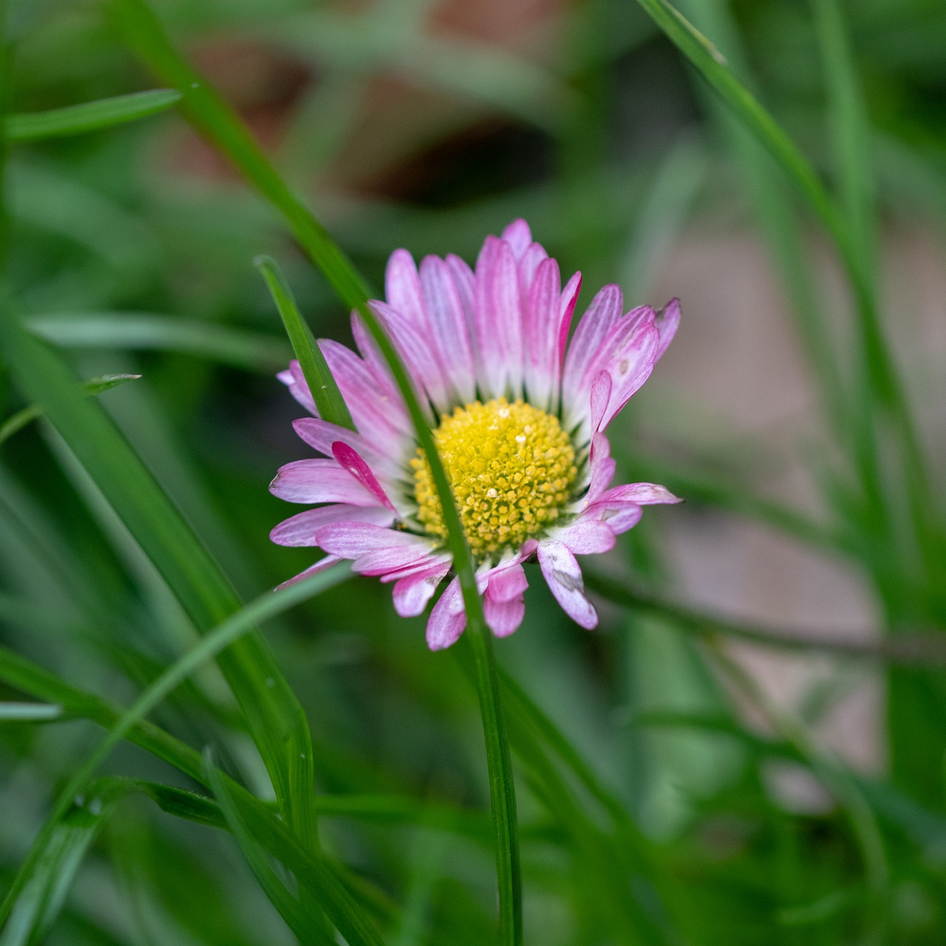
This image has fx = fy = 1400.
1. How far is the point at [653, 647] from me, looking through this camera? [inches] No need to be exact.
The depth of the point at [653, 647] is 4 in.
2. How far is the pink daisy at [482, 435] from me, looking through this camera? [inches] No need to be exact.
The depth of the pink daisy at [482, 435] is 3 in.
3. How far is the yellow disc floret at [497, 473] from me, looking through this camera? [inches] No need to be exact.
The depth of the yellow disc floret at [497, 473] is 3 in.
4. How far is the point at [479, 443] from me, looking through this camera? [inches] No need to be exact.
The depth of the point at [479, 443] is 3 in.
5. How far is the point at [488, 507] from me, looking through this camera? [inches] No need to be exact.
The depth of the point at [488, 507] is 3 in.
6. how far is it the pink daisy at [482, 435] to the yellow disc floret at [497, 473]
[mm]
The straight-line distance between the pink daisy at [482, 435] and the yellow disc floret at [497, 473] is 3 mm.
